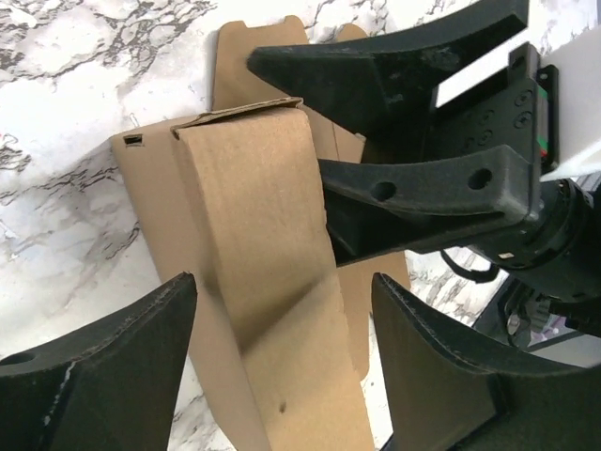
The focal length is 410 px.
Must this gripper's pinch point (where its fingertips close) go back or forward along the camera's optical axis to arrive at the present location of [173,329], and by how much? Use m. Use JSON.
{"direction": "back", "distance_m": 0.030}

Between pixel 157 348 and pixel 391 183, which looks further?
pixel 391 183

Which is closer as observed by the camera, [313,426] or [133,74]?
[313,426]

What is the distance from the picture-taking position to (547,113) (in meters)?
0.147

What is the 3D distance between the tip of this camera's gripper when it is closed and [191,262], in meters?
0.037

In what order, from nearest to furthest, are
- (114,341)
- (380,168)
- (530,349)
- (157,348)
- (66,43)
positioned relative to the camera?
(114,341)
(157,348)
(380,168)
(66,43)
(530,349)

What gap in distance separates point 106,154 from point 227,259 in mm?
100

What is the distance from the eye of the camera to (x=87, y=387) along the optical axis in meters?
0.072

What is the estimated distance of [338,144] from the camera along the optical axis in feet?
0.899

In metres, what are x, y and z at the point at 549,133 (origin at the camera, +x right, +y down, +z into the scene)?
(0.089, -0.033, 0.145)

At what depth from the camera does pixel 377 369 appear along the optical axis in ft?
1.144

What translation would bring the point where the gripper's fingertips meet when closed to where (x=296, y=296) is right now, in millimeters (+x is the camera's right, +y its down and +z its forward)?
(5, 6, 5)

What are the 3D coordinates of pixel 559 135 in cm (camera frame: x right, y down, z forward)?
(9.2, -3.2, 14.3)

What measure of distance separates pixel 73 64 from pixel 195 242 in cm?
10.8

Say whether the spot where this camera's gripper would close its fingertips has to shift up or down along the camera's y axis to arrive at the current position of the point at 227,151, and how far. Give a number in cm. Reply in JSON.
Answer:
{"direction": "up", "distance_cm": 4.4}

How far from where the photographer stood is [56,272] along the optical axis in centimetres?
18.7

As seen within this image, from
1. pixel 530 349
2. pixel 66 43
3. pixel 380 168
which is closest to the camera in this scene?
pixel 380 168

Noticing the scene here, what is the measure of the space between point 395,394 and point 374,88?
0.457 ft

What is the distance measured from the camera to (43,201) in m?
0.181

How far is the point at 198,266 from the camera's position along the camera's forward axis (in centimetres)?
15.0

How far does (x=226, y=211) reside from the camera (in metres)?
0.133

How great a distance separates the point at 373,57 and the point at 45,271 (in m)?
0.176

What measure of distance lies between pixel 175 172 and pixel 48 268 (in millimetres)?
95

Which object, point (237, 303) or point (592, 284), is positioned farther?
point (592, 284)

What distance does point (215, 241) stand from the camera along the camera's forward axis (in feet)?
0.435

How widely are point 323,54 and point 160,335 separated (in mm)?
141

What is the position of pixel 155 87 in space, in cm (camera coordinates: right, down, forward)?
(-7.3, -6.9, 20.4)
